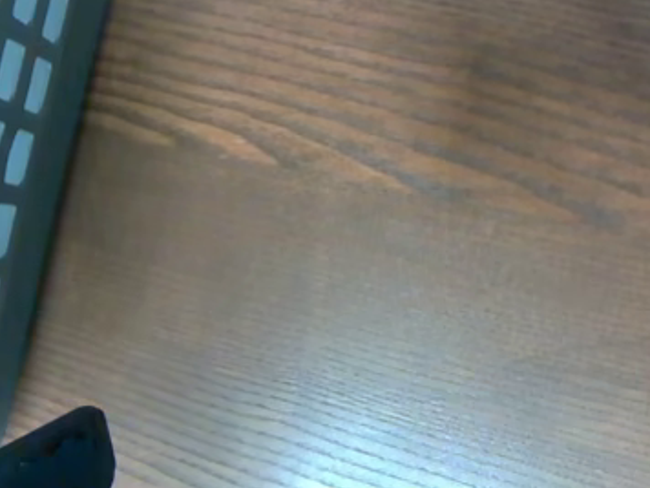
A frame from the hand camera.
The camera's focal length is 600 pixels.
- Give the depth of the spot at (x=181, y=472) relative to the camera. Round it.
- Around 33cm
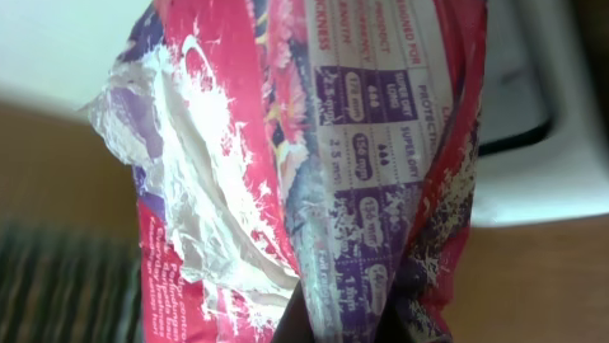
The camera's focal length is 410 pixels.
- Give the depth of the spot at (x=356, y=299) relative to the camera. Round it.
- Around 7cm
